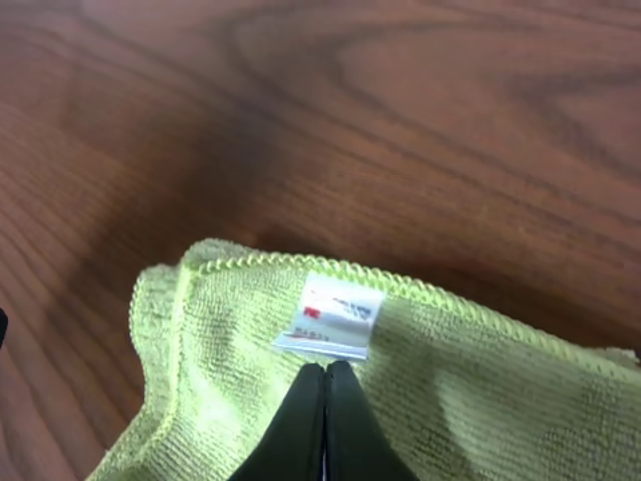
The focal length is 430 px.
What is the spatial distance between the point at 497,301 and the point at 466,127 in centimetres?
7.8

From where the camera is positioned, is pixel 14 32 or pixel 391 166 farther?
pixel 14 32

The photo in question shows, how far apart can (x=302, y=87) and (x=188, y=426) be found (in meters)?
0.171

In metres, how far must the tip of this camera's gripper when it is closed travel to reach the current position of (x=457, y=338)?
0.044

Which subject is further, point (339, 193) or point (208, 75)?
point (208, 75)

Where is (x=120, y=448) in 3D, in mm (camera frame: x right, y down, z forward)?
(-68, 70, 146)

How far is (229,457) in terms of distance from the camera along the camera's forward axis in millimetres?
136

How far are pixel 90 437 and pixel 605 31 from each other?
280 mm

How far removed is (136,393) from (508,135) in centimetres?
18.9

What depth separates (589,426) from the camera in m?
0.106

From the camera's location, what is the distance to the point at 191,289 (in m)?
0.135

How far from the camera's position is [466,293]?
0.156m

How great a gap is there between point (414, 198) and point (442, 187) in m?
0.012

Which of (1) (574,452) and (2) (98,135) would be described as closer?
(1) (574,452)

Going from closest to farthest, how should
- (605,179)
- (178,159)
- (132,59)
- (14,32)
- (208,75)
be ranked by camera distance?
(605,179) → (178,159) → (208,75) → (132,59) → (14,32)

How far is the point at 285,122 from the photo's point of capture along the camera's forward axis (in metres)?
0.224

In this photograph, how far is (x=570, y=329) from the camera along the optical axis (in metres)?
0.140

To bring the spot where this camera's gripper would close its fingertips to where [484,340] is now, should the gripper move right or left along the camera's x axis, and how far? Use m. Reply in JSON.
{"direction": "right", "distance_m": 0.044}

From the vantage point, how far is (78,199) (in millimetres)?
252

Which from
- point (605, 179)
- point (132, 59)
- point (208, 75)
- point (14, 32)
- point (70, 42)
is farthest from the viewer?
point (14, 32)

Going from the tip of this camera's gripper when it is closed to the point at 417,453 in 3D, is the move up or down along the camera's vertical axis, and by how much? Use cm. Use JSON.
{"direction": "down", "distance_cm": 2.4}

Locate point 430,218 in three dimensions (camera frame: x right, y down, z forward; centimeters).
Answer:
(4.4, -0.9, 17.3)

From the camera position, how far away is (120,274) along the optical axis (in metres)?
0.215

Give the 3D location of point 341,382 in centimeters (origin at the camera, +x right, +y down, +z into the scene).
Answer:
(0.4, 2.7, 8.1)

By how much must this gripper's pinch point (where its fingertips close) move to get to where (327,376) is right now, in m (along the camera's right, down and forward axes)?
(0.001, -0.007, -0.008)

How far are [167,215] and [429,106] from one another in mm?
139

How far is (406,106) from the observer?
20.2 cm
